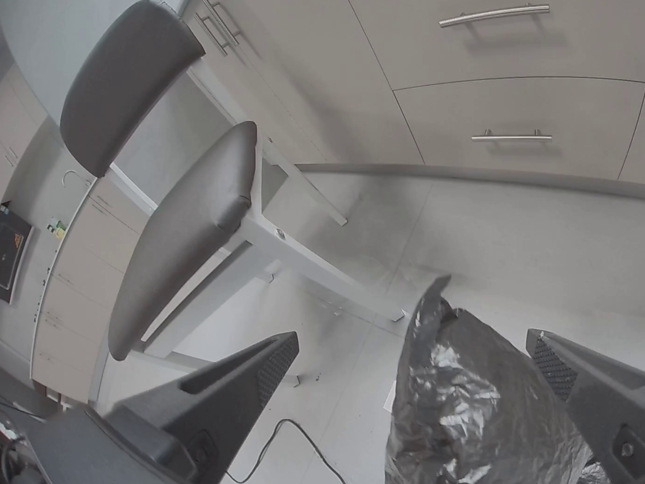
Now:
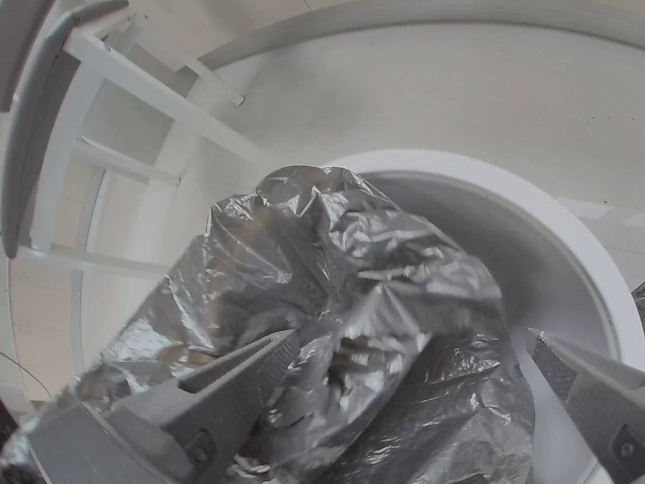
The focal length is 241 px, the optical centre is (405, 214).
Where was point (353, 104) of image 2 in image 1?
[463, 262]
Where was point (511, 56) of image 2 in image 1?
[595, 229]
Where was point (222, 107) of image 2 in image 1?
[322, 221]
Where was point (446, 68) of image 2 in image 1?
[543, 239]
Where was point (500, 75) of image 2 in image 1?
[588, 250]
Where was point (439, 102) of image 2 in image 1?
[538, 274]
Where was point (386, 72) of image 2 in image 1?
[490, 234]
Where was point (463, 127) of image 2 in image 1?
[558, 301]
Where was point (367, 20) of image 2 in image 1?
[469, 173]
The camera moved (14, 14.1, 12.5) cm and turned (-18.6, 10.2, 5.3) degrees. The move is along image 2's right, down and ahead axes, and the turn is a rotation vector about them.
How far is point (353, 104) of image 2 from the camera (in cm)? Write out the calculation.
In image 1: (463, 262)
Lens distortion: too large to triangulate
Estimated depth ≈ 45.5 cm
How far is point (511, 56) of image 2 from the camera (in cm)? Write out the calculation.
In image 1: (595, 229)
Lens distortion: too large to triangulate
Estimated depth ≈ 39.3 cm
